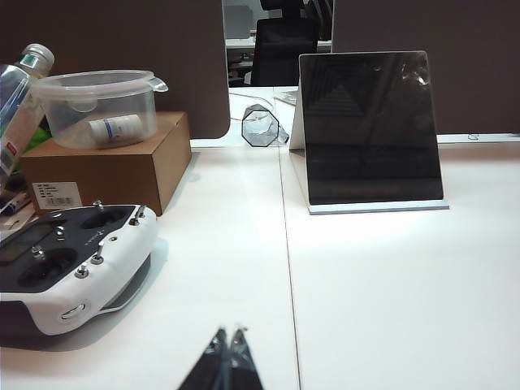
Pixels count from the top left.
* **measured fingertip distance to the controller seen at (x=66, y=260):** 284mm
